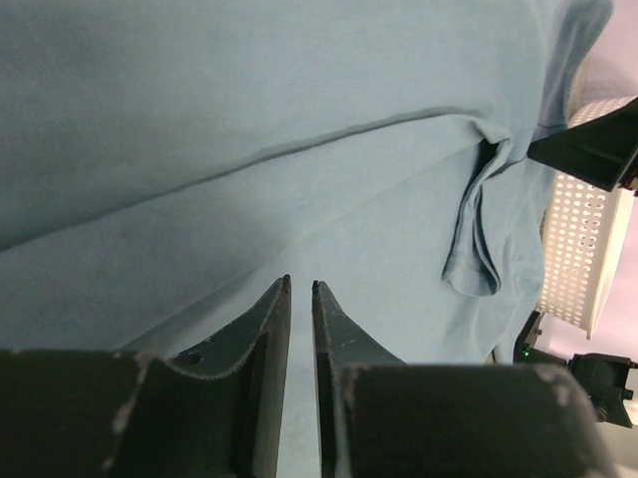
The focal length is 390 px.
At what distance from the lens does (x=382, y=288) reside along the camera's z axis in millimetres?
252

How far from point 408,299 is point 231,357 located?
0.737 feet

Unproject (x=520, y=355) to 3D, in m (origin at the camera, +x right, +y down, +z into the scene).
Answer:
(0.313, 0.181, 0.605)

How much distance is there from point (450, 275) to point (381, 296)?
3.86 inches

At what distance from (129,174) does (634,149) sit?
35.8 centimetres

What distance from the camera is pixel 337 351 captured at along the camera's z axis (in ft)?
0.27

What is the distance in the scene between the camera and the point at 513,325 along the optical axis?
50.0 cm

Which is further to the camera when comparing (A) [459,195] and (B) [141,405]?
(A) [459,195]

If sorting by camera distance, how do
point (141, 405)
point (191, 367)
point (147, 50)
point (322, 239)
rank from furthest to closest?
point (322, 239) → point (147, 50) → point (191, 367) → point (141, 405)

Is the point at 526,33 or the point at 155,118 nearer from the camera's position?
the point at 155,118

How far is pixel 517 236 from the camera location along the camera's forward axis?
0.45 metres

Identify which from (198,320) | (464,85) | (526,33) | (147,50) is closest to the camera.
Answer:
(147,50)

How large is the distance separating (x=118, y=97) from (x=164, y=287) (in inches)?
2.22

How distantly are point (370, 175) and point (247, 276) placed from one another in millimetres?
90

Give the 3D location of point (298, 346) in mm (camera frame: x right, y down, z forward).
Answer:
(-10, 55, 202)

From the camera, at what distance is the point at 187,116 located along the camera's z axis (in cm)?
12.9

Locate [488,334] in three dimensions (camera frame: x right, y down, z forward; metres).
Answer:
(0.170, 0.096, 0.391)

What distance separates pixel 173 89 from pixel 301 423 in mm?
181

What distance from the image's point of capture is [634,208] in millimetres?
672

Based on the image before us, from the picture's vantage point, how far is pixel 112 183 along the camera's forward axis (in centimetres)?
10.9

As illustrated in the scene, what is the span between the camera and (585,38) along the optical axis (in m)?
0.42

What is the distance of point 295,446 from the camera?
0.22 meters

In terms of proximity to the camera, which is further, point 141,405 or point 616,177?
point 616,177
